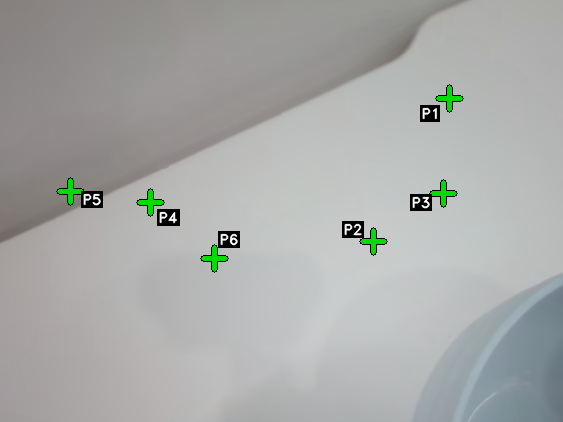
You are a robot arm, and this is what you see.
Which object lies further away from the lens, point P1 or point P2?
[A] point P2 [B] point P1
B
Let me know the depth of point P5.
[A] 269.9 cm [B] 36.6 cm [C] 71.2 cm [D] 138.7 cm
B
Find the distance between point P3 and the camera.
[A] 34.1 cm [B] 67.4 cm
A
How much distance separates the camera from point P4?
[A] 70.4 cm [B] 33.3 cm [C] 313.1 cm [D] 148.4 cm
B
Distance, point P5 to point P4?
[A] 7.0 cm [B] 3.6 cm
A
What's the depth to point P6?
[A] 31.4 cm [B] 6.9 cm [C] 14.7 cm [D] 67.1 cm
A
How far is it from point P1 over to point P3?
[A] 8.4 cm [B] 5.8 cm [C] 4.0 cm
A
